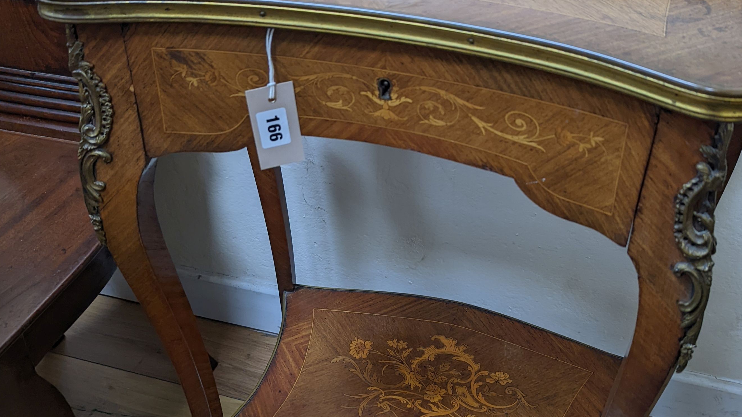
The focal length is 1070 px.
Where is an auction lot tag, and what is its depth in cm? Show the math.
Location: (275, 125)
Edges: (267, 86), (282, 163)
Apparent size = √((282 − 267)² + (163 − 86)²) = 78 px
Actual size ≈ 6.9 cm
Distance from the camera = focal length × actual size ÷ apparent size = 1070 × 6.9 ÷ 78 = 94.7 cm
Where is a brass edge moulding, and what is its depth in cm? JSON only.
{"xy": [428, 39], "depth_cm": 85.0}
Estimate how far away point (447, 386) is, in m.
1.30
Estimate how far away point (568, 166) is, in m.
0.88
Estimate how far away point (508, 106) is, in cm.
87.6
